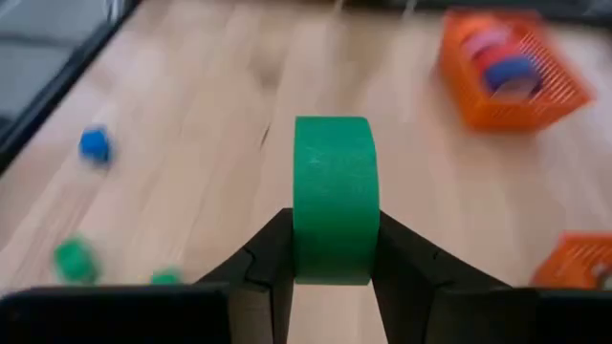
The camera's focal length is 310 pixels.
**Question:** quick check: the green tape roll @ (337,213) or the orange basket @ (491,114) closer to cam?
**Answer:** the green tape roll

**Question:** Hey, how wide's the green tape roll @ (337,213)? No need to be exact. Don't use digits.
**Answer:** twenty-three millimetres

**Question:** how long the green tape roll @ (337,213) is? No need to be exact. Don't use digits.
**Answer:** fifty-two millimetres

